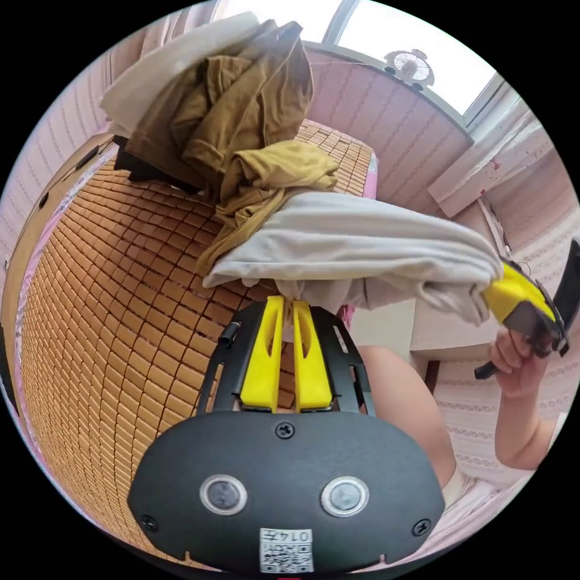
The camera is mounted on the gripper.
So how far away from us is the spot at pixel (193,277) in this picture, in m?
I'd estimate 0.246 m.
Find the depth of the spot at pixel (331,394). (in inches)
It's roughly 2.4 in from the lens.
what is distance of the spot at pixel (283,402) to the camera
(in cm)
That's 21.9 cm.
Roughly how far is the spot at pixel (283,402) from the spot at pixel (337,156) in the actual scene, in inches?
25.3 in or so.
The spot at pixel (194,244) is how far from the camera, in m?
0.264 m or so.
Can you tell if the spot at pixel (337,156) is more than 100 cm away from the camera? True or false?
false
